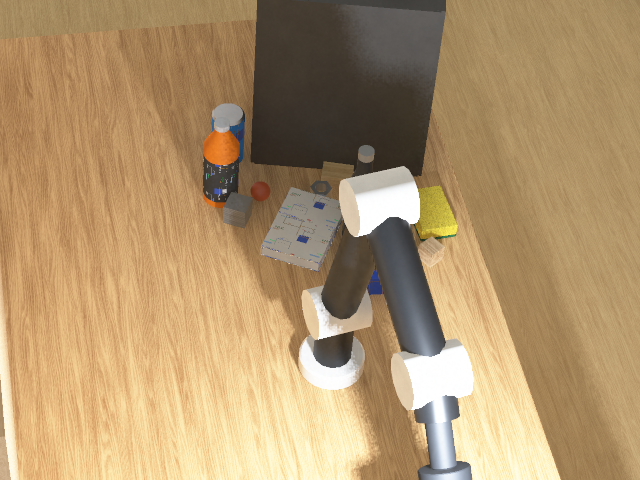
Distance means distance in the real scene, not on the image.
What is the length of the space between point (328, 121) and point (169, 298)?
1.589ft

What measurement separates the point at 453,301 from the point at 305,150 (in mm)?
451

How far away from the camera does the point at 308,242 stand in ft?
10.511

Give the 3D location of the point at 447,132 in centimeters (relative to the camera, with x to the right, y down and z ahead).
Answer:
(34.7, -29.2, 450.9)

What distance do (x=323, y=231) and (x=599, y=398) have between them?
1.029 meters

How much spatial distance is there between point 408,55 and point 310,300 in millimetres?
556

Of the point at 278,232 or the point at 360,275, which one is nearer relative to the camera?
the point at 360,275

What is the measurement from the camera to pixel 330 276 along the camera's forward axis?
2.786 m

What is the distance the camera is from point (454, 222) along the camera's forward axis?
3253mm

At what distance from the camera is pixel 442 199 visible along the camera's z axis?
129.70 inches

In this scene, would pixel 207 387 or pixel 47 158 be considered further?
pixel 47 158

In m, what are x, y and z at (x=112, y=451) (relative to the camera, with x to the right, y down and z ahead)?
(-0.360, 0.367, 2.875)

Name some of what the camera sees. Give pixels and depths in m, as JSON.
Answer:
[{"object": "ball", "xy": [260, 191], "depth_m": 3.277}, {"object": "nut", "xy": [322, 187], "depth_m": 3.330}]

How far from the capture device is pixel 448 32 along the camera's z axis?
4795 millimetres

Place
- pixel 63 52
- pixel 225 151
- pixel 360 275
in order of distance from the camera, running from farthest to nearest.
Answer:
pixel 63 52, pixel 225 151, pixel 360 275

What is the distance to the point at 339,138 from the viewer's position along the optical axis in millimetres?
3312

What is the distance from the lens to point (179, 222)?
3.253 metres

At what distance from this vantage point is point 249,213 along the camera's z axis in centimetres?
325.9
